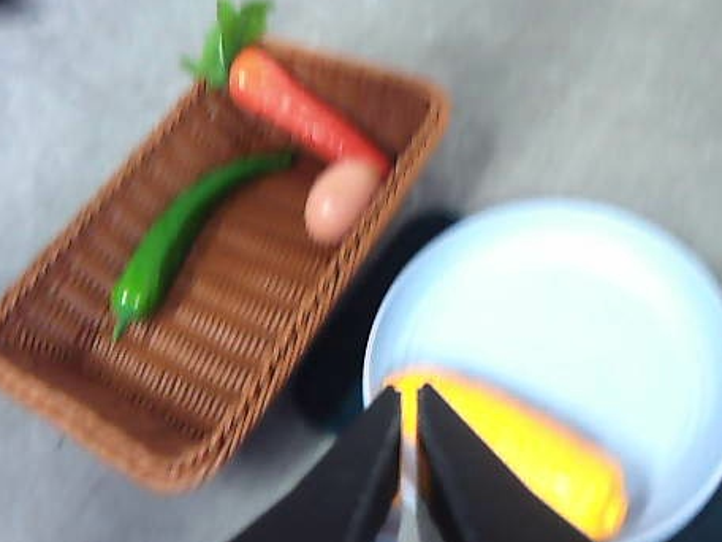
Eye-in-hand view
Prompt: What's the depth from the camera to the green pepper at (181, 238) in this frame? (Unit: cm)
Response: 49.3 cm

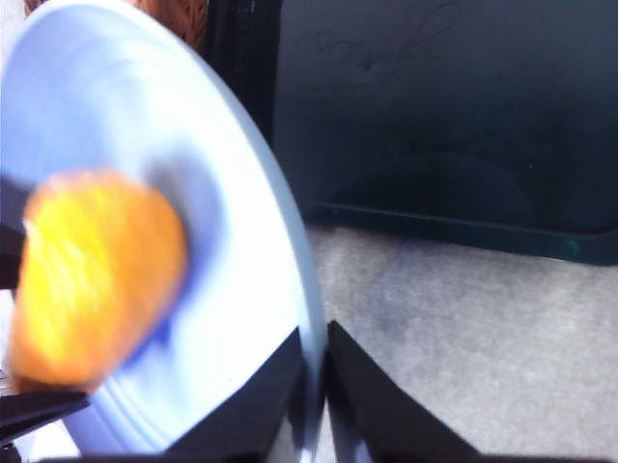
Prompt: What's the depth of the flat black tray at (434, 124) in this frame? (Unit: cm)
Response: 20.7 cm

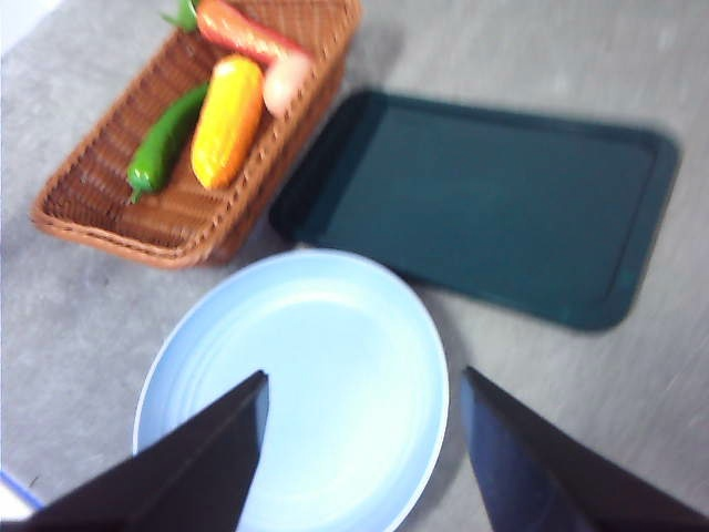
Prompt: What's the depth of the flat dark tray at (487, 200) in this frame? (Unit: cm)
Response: 35.7 cm

